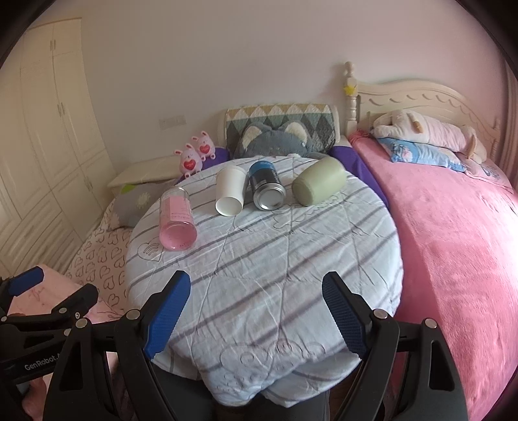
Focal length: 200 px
Carrying the white paper cup to the green mug means a horizontal move to the right in the frame.
The translation of the blue-black metal tumbler at 267,186 that puts it where the white paper cup at 230,191 is, in camera coordinates, is 0.069 metres left, 0.007 metres down and 0.011 metres forward.
